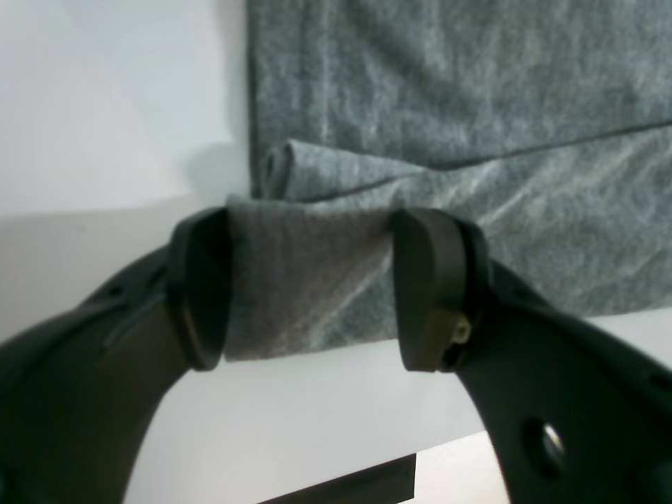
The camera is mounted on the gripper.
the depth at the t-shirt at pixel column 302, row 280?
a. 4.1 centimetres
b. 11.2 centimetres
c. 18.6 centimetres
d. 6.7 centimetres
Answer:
b. 11.2 centimetres
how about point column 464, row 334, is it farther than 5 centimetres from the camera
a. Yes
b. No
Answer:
a. Yes
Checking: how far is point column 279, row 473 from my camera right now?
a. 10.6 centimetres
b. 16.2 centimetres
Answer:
b. 16.2 centimetres
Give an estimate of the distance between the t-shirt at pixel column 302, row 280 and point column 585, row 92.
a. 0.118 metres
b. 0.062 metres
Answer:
a. 0.118 metres
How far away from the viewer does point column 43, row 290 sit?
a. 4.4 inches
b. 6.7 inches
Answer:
a. 4.4 inches
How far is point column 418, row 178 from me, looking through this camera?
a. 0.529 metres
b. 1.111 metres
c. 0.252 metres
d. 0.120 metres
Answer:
d. 0.120 metres
